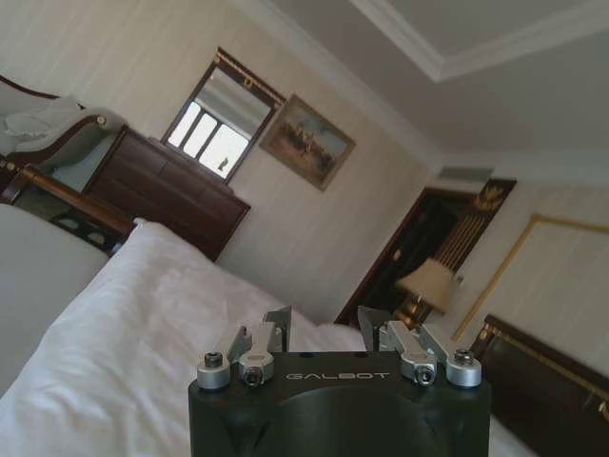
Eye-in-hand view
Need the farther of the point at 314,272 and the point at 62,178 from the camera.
The point at 314,272
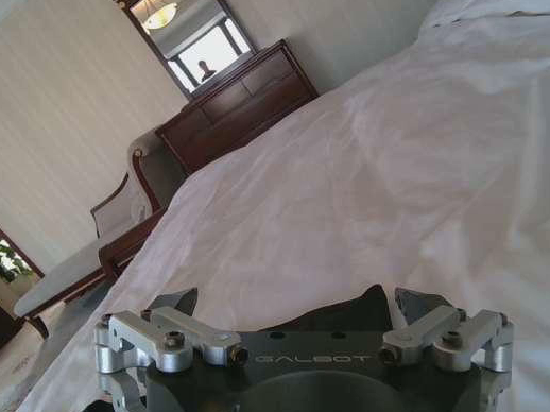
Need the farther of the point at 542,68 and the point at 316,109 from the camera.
The point at 316,109
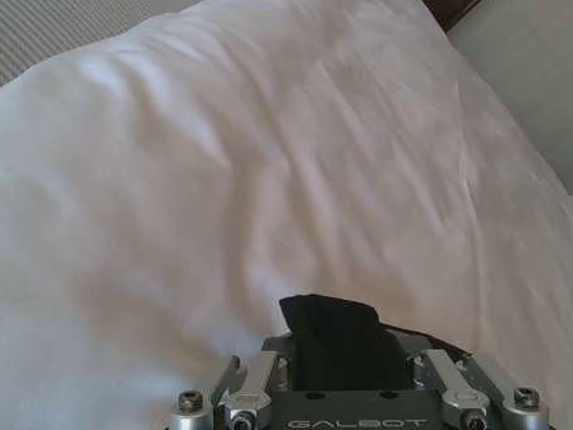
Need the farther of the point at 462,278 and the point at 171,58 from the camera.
The point at 462,278
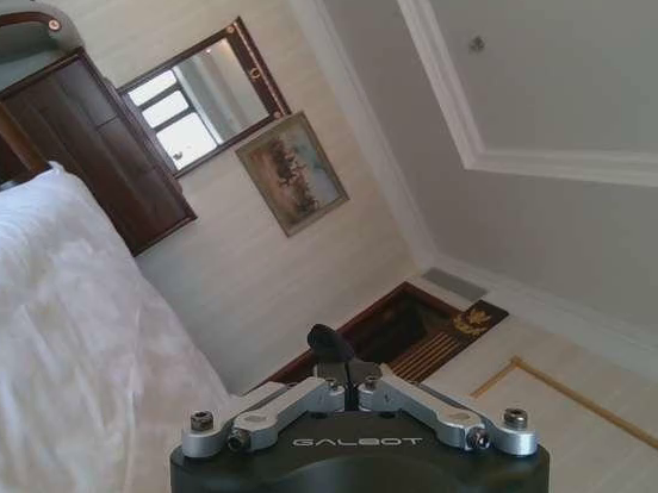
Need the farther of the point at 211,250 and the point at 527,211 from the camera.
The point at 211,250
